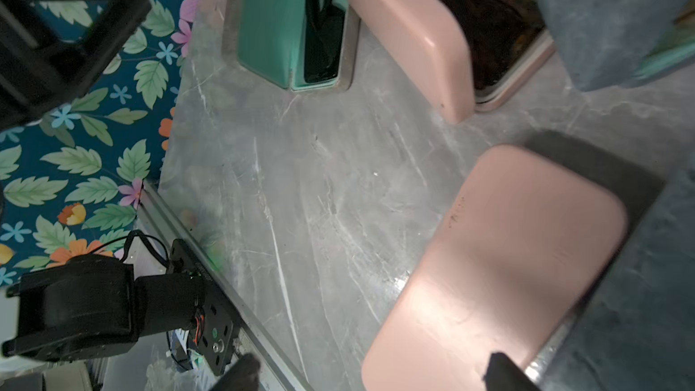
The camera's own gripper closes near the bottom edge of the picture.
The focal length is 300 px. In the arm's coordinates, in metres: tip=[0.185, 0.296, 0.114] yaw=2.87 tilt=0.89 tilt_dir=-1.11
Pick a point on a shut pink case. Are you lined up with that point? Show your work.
Shut pink case: pixel (493, 298)
Spot straight below the gripper: (455, 326)
Offset right in the picture ≈ 0.018 m
Offset up in the picture ≈ 0.014 m
Picture right, in the arm's axes = (cos(yaw), sin(yaw)) = (cos(2.87), sin(2.87)) = (-0.963, 0.268)
Picture up, in the arm's axes = (-sin(yaw), cos(yaw)) = (-0.268, -0.963)
Move = offset right * picture right + offset up * picture up = 0.018 * (-0.963, 0.268) + 0.014 * (-0.268, -0.963) = (-0.021, -0.009) m
Target = tip + move = (0.185, 0.296) + (-0.021, -0.009) = (0.164, 0.287) m
Distance to move = sqrt((-0.021)^2 + (-0.009)^2) = 0.023 m
Lined up (within 0.02 m)? 0.023 >= 0.02, so no
